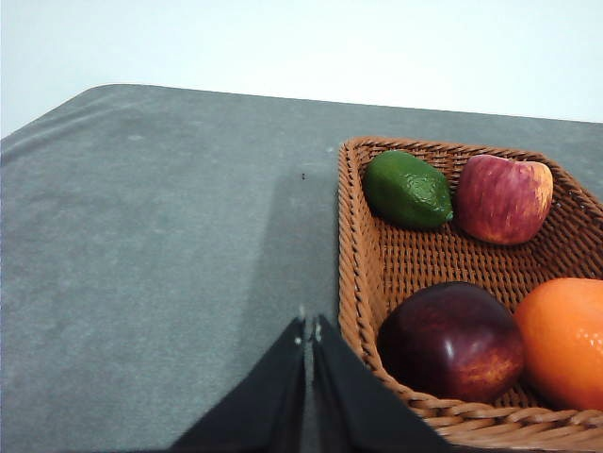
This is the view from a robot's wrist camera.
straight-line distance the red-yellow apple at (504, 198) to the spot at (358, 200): 11 cm.
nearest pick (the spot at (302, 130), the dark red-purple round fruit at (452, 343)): The dark red-purple round fruit at (452, 343).
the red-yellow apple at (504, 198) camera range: 32 cm.
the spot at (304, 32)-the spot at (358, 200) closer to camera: The spot at (358, 200).
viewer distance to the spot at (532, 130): 66 cm.
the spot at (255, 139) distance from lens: 55 cm.
